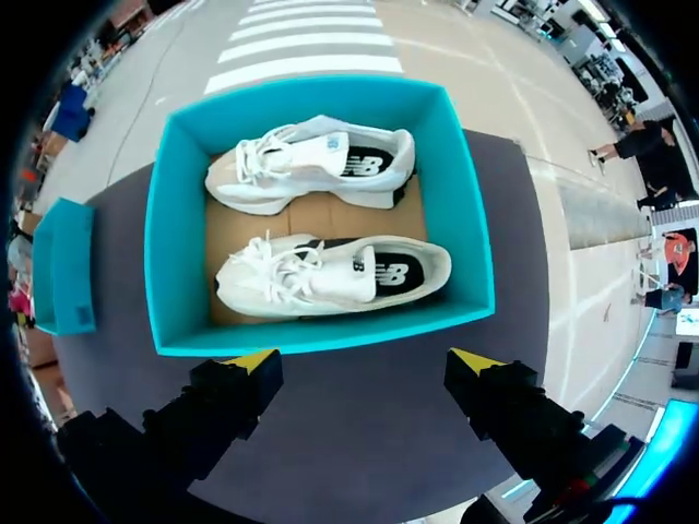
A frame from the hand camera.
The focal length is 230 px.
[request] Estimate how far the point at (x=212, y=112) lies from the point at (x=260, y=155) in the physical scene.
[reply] 106 millimetres
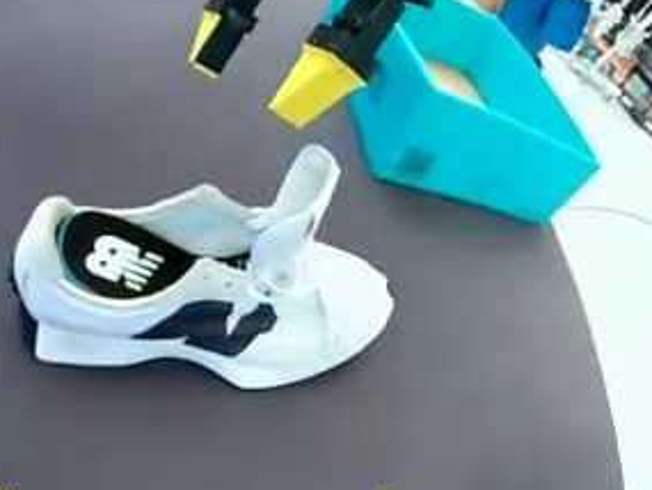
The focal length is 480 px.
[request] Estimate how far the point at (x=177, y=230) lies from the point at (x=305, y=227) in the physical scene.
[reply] 111 millimetres
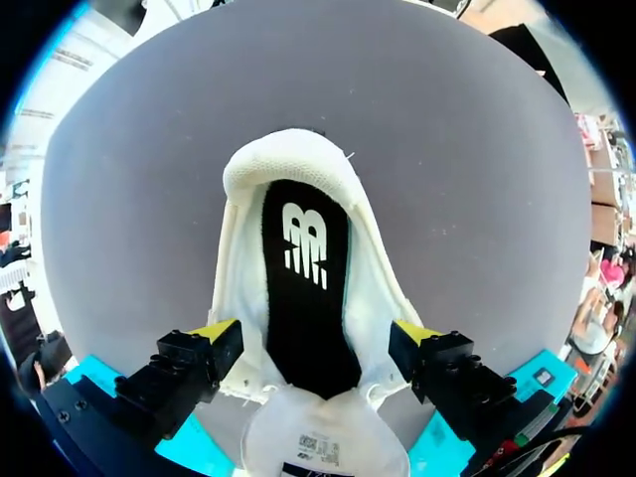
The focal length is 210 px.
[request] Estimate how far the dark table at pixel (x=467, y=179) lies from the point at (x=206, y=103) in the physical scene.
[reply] 284 millimetres
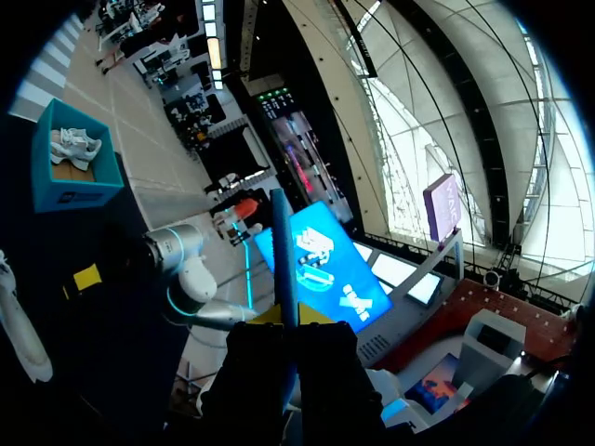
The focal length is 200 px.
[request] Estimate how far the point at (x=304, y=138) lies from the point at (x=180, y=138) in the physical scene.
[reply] 4320 millimetres
